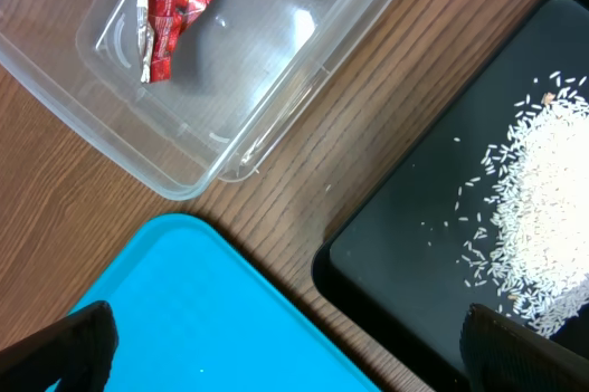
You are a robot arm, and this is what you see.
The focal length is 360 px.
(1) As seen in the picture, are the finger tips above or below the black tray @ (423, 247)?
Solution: The finger tips appear below the black tray @ (423, 247) in the picture.
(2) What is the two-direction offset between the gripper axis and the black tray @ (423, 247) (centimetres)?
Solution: In the gripper's frame, pointing the fingers straight at the black tray @ (423, 247) calls for a shift of 10.4 cm to the right and 8.5 cm down.
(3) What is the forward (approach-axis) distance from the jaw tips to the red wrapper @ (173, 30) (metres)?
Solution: Approx. 0.209 m.
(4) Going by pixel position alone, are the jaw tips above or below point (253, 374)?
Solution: The jaw tips appear above point (253, 374) in the picture.
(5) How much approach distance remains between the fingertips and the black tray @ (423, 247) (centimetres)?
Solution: 16.4 cm along the approach axis.
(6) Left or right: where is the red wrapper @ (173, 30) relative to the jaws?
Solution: That's left.
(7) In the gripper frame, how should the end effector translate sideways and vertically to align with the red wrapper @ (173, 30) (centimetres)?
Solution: It's 8.2 cm to the left and 6.7 cm up.
